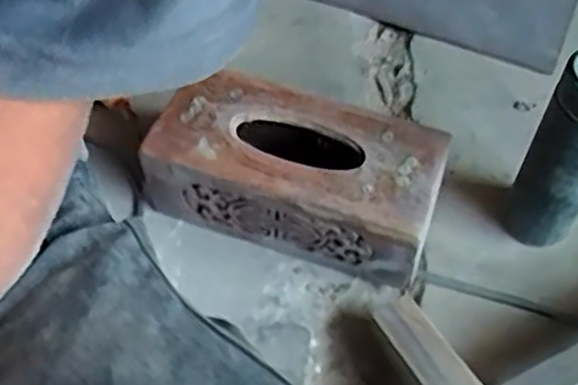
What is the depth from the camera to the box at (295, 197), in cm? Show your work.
Opposite edges: (145, 136), (431, 217)
Real span parallel to the image plane ≈ 28.5 cm
Apparent span = √((431 - 145)² + (217 - 136)²) = 297 px
Focal length ≈ 730 px
Distance = focal length · real span / apparent span = 730 · 28.5 / 297 = 70.1 cm
